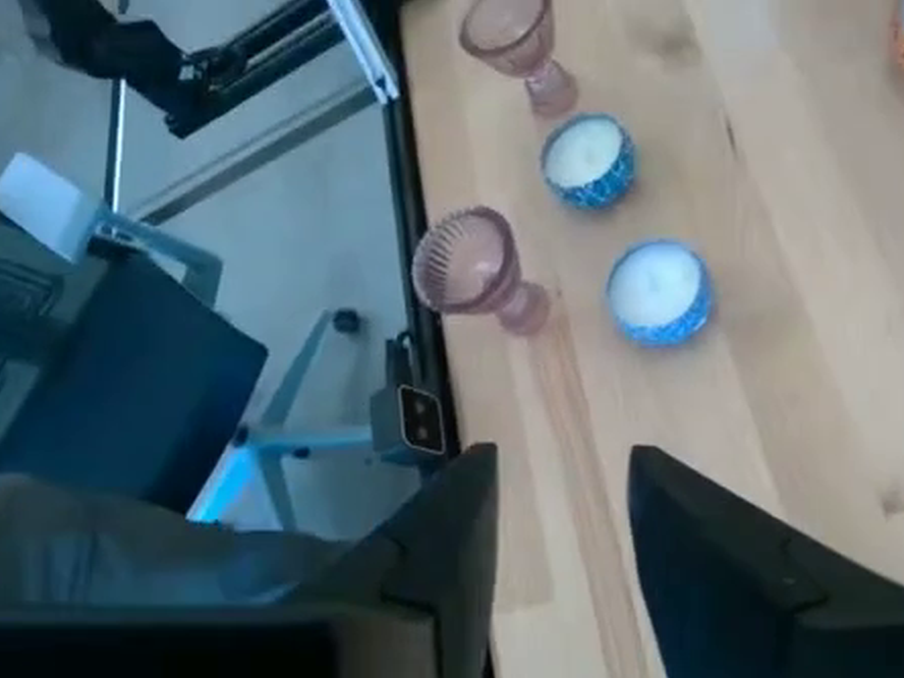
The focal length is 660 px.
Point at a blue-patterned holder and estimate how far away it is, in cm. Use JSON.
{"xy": [603, 190], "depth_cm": 43.8}
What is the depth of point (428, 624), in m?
0.056
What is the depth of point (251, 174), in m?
2.010
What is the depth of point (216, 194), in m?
2.063
